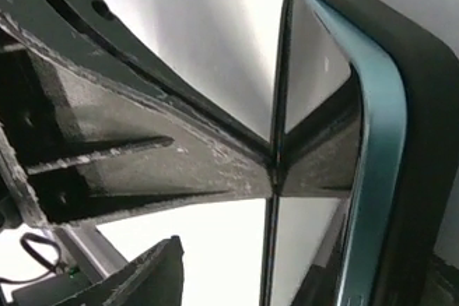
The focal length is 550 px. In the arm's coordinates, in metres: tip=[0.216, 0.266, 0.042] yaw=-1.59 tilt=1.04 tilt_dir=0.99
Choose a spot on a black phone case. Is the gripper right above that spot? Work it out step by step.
Black phone case: at (437, 94)
Spot straight below the gripper: (363, 225)
Gap right in the picture ≈ 0.041 m
Gap up in the picture ≈ 0.051 m
Picture right, in the arm's axes = (cos(yaw), sin(yaw)) = (cos(-1.59), sin(-1.59)) = (-0.019, -1.000)
Picture up, in the arm's axes = (-sin(yaw), cos(yaw)) = (1.000, -0.019)
Move = gap right × picture right + gap up × picture up = 0.041 × (-0.019, -1.000) + 0.051 × (1.000, -0.019) = (0.050, -0.042) m
Target = tip + move = (0.216, 0.266) + (0.050, -0.042) = (0.266, 0.224) m
Length of the move = √(0.050² + (-0.042)²) = 0.065 m
Lined up (within 0.02 m)? 0.065 ≥ 0.02, so no
